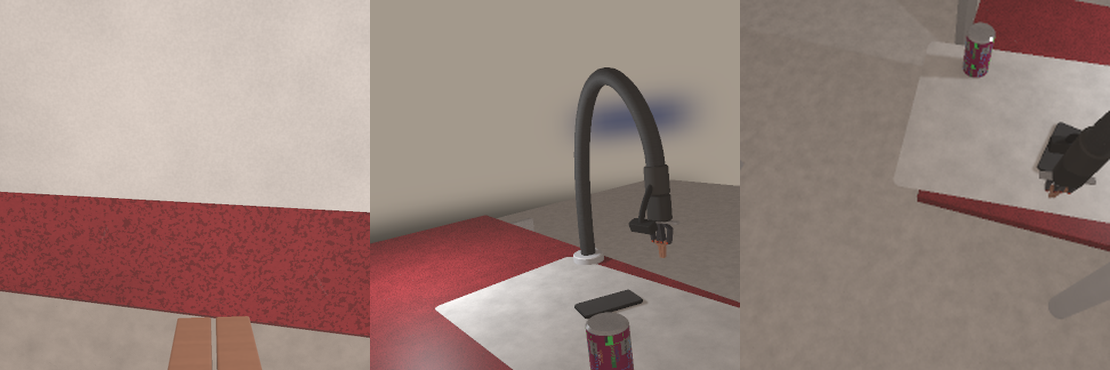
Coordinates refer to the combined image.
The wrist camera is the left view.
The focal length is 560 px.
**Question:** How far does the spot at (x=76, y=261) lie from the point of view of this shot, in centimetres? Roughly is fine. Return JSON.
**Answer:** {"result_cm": 17}

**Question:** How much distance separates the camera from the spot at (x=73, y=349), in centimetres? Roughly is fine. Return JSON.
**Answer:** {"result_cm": 120}

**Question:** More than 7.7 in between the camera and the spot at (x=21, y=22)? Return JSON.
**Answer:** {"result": false}

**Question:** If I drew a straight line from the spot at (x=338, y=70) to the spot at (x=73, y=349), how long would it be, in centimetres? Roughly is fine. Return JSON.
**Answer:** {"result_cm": 116}

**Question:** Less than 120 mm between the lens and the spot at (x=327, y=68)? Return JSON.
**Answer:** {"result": false}

